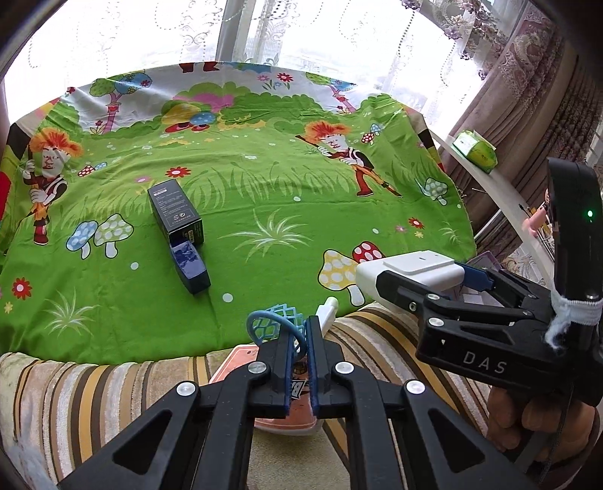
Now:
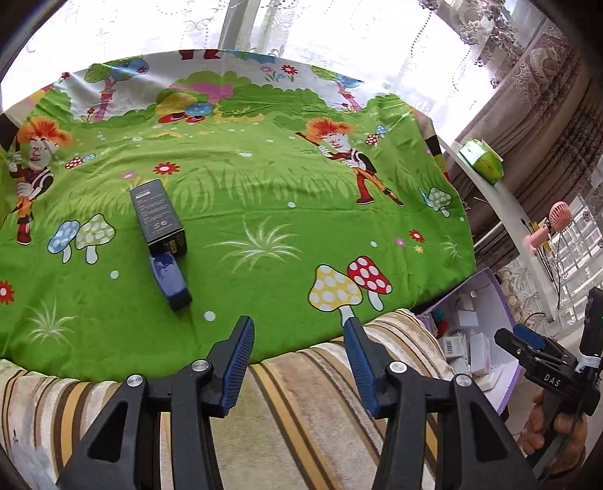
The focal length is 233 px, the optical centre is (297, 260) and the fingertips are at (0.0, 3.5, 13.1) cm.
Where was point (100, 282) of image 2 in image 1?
[120, 274]
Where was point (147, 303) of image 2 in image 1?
[167, 290]
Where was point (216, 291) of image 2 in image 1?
[233, 275]
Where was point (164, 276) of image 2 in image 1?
[185, 261]
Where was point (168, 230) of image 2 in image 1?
[187, 221]
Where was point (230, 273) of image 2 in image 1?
[245, 259]
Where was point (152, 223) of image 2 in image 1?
[171, 215]
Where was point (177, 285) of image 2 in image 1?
[198, 268]
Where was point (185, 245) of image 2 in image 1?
[202, 236]
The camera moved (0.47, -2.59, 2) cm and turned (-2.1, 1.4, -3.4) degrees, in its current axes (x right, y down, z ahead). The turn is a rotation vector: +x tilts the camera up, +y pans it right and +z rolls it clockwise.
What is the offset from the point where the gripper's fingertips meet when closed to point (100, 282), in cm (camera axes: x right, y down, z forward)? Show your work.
Same point in image 1: (120, 274)
Lens distortion: too large to triangulate
Estimated depth ≈ 17.1 cm
Right of the camera ≈ -19.7 cm
Down from the camera ≈ 2.2 cm
Offset = (right, down, depth) - fingertips = (-19.7, 2.2, 17.1) - (0.0, 3.5, 13.1) = (-19.7, -1.3, 4.0) cm
Is that point where the fingertips would close? no
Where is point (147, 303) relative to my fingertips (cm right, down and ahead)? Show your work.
Same point in image 1: (167, 290)
Lens distortion: too large to triangulate
Estimated depth ≈ 18.1 cm
Right of the camera ≈ -13.9 cm
Down from the camera ≈ 4.0 cm
Offset = (right, down, depth) - fingertips = (-13.9, 4.0, 18.1) - (0.0, 3.5, 13.1) = (-13.9, 0.5, 5.0) cm
Is that point where the fingertips would close? no
